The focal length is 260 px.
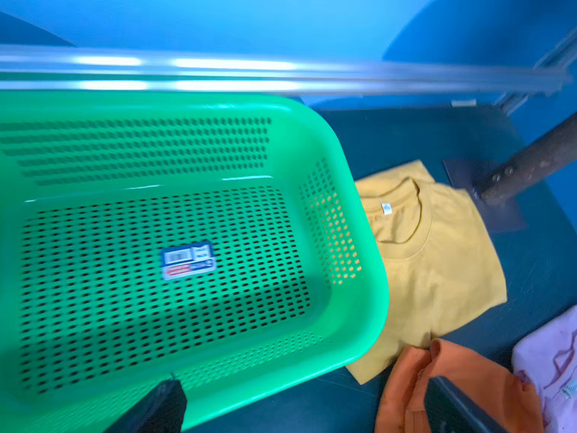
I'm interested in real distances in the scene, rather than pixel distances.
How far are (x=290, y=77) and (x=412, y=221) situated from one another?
0.253 meters

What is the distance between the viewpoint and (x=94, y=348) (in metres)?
0.249

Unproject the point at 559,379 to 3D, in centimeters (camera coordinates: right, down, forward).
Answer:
(38.7, 21.6, 32.6)

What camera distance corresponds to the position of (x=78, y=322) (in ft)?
0.836

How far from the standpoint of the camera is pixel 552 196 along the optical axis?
46.5 cm

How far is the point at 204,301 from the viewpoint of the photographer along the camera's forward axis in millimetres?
285

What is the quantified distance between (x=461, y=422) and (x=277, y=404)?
234 millimetres

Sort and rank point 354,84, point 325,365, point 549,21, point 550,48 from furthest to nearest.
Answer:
1. point 550,48
2. point 549,21
3. point 354,84
4. point 325,365

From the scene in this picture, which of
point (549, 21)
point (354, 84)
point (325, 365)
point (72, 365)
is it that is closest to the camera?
point (325, 365)

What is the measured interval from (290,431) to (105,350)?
19.4cm

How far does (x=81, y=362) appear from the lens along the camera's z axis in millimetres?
244

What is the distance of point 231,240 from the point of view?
1.016ft

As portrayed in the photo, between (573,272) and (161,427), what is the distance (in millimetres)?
637

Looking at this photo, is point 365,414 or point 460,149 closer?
point 365,414

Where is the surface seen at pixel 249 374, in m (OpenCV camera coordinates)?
(-0.031, 0.121, 0.207)

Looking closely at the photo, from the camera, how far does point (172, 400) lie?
0.269ft

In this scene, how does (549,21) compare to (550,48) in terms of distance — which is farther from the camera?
(550,48)

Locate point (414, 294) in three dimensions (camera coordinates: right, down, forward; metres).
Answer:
(0.167, 0.097, 0.321)

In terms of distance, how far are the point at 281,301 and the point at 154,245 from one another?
0.152 m

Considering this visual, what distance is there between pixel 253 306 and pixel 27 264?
0.721ft

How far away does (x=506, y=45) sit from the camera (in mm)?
453

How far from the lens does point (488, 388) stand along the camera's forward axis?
0.922 ft

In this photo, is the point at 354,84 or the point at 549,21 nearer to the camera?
the point at 354,84
